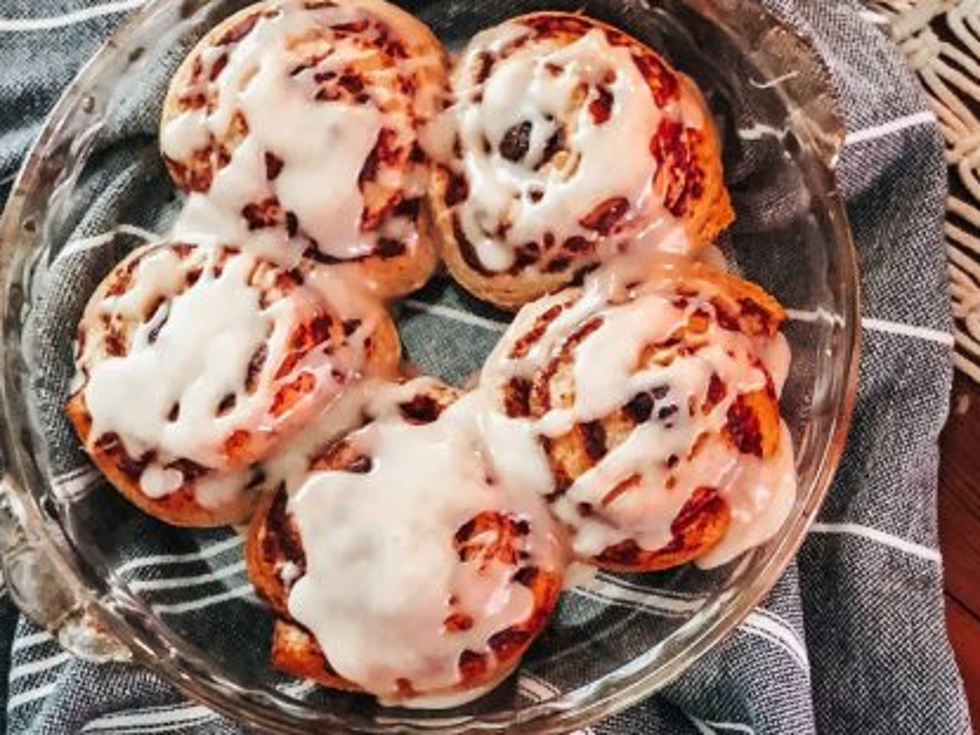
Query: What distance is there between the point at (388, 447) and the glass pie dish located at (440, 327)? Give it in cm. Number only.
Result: 5.7
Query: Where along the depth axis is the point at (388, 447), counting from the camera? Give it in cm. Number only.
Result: 69.6
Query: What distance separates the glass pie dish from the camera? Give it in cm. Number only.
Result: 74.0
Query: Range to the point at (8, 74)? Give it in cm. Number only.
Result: 74.6
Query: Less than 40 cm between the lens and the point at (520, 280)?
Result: Nope
